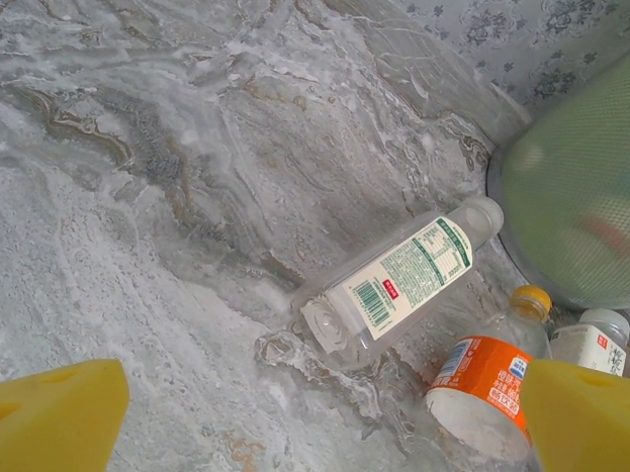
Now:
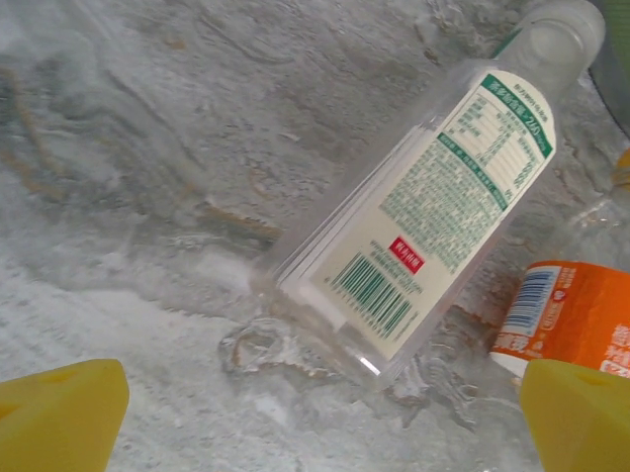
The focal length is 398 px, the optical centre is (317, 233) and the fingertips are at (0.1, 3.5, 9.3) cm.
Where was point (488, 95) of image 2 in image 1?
[439, 227]
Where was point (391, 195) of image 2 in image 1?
[386, 258]
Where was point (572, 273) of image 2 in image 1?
[479, 341]
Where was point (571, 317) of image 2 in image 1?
[476, 364]
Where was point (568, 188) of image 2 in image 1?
[484, 309]
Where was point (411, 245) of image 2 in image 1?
[393, 285]
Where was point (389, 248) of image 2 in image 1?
[382, 282]
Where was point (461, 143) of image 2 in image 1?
[423, 245]
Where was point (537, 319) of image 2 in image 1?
[457, 366]
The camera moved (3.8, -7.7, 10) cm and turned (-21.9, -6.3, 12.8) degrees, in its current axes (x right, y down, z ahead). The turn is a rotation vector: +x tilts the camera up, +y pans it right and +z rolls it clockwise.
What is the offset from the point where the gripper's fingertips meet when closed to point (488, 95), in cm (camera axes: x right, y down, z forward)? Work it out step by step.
In image 1: (439, 227)
Lens distortion: small
Without the rotation = (439, 227) rotated by (21.9, 6.3, -12.8) degrees = (480, 25)
Disparity in y = 25 − 95 = -70 px
Pixels from centre = 25 − 233 = -208 px
Depth = (focal length × move down − pixels from centre × move ahead) ÷ disparity = (398 × (-7.7) − (-208) × 10) ÷ (-70) = (-3064.6 − (-2080)) ÷ (-70) = -984.6 ÷ (-70) = 14.1 cm
Right of the camera = (x − centre x) × depth ÷ focal length = (488 − 317) × 14.1 ÷ 398 = 6.1 cm
Down from the camera = (y − centre y) × depth ÷ focal length = (95 − 233) × 14.1 ÷ 398 = -4.9 cm
From the fingertips = (right, down, depth) − fingertips = (6.1, -4.9, 14.1) − (0.1, 3.5, 9.3) = (6.0, -8.4, 4.8) cm
Between the fingers? no
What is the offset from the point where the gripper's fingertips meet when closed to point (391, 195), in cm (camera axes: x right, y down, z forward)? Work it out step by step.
In image 1: (386, 258)
Lens distortion: small
Without the rotation = (386, 258) rotated by (21.9, 6.3, -12.8) degrees = (424, 78)
Disparity in y = 78 − 195 = -117 px
Pixels from centre = 78 − 233 = -155 px
Depth = (focal length × move down − pixels from centre × move ahead) ÷ disparity = (398 × (-7.7) − (-155) × 10) ÷ (-117) = (-3064.6 − (-1550)) ÷ (-117) = -1514.6 ÷ (-117) = 12.9 cm
Right of the camera = (x − centre x) × depth ÷ focal length = (391 − 317) × 12.9 ÷ 398 = 2.4 cm
Down from the camera = (y − centre y) × depth ÷ focal length = (195 − 233) × 12.9 ÷ 398 = -1.2 cm
From the fingertips = (right, down, depth) − fingertips = (2.4, -1.2, 12.9) − (0.1, 3.5, 9.3) = (2.3, -4.7, 3.6) cm
Between the fingers? no
